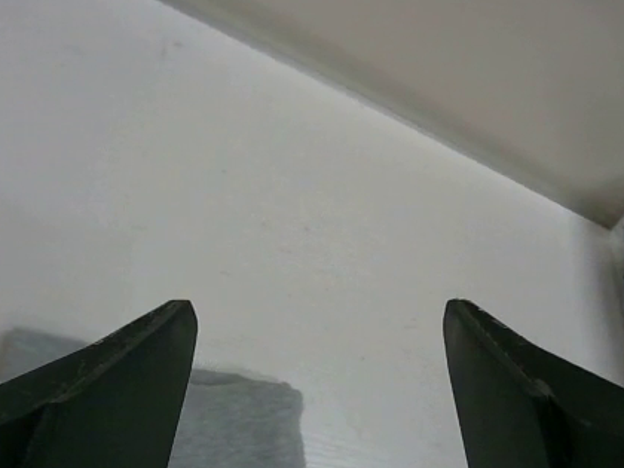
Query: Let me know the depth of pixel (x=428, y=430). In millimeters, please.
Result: 504 mm
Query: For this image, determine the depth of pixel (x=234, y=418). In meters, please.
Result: 0.387 m
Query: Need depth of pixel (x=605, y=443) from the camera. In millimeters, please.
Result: 59 mm
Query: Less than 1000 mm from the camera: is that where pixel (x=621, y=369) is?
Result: Yes
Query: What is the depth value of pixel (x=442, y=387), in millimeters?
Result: 534 mm
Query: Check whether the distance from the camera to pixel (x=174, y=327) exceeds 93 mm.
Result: Yes
